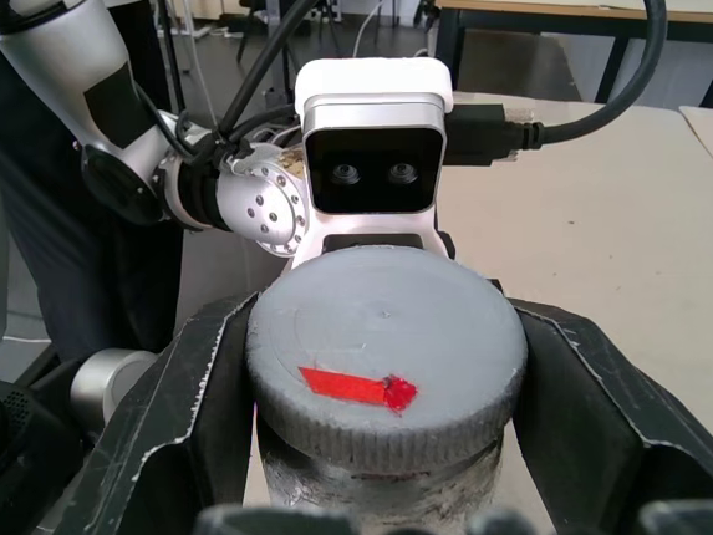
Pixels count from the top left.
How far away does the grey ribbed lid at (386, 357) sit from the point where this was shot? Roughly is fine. 8 centimetres.
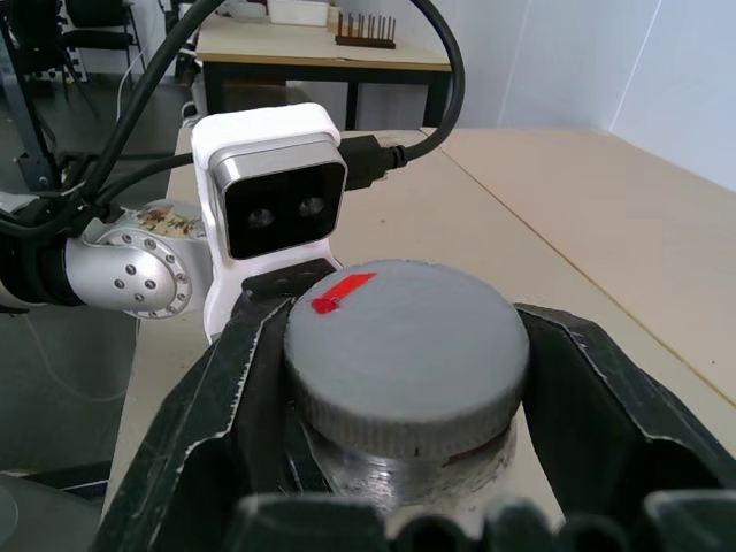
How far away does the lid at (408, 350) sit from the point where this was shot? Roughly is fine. 8 centimetres.
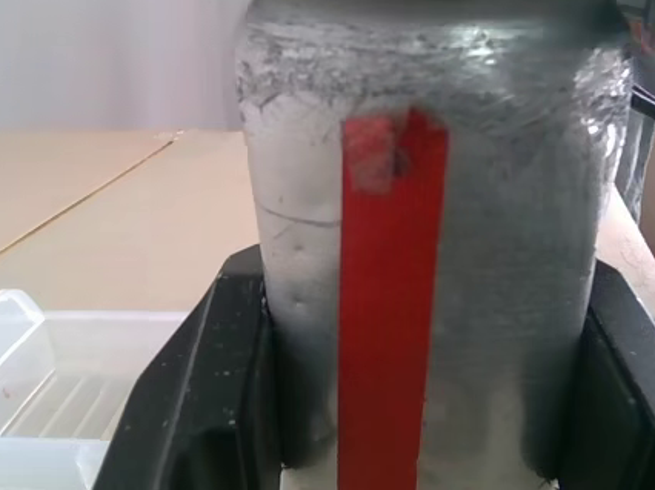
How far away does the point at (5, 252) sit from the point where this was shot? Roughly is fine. 43 centimetres.
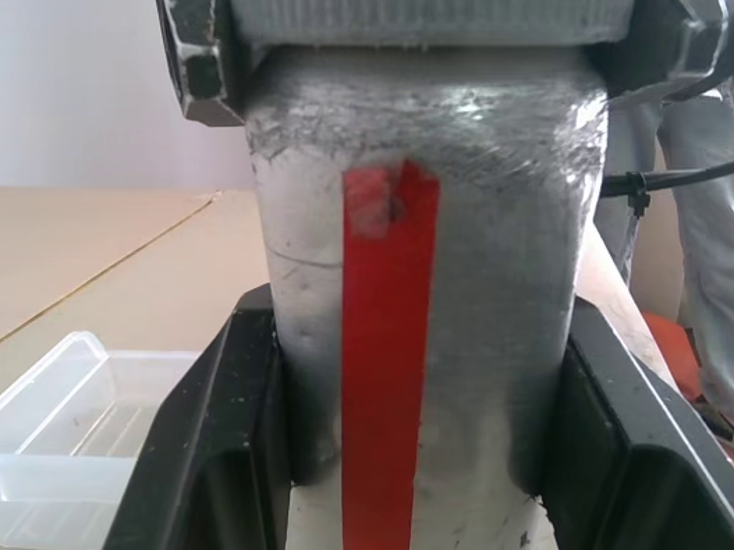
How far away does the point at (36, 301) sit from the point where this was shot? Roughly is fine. 42 centimetres.
